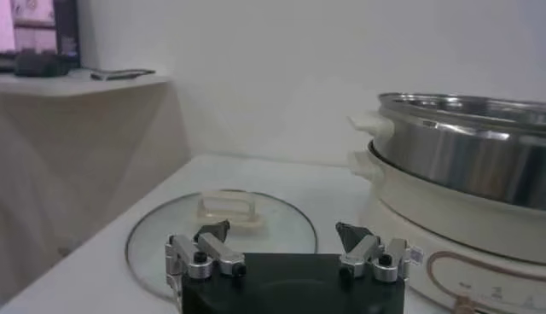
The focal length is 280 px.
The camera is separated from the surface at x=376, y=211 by 15.3 in.
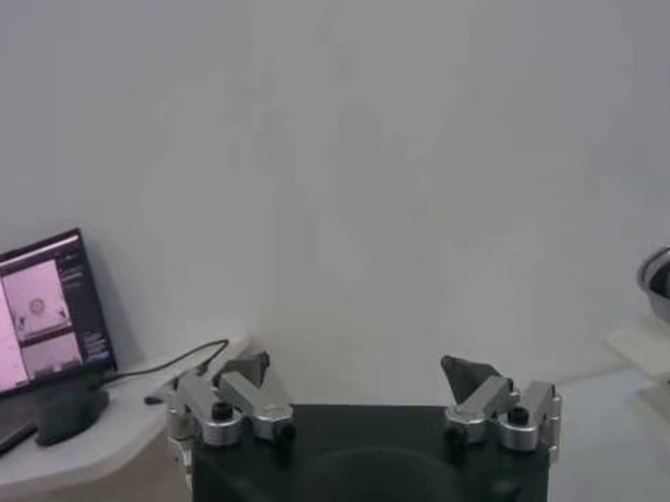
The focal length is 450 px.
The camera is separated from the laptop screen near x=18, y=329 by 31.0 in.
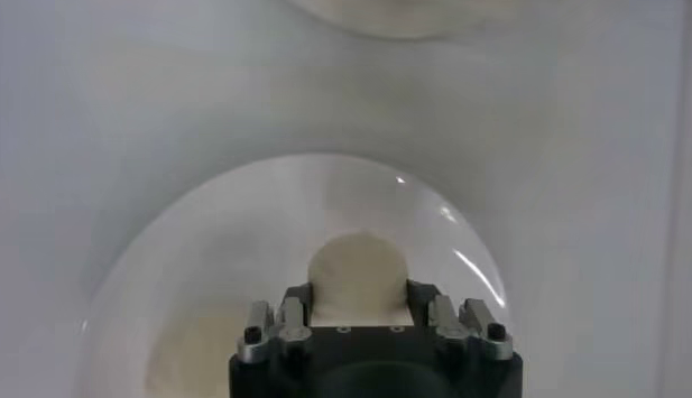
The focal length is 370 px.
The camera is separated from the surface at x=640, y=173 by 13.8 in.
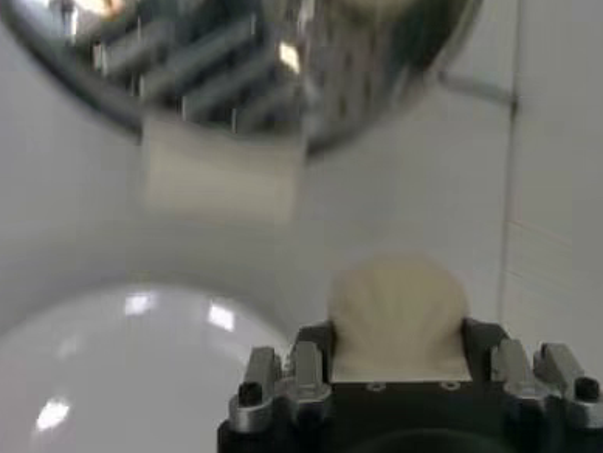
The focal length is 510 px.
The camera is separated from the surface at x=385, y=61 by 14.0 in.
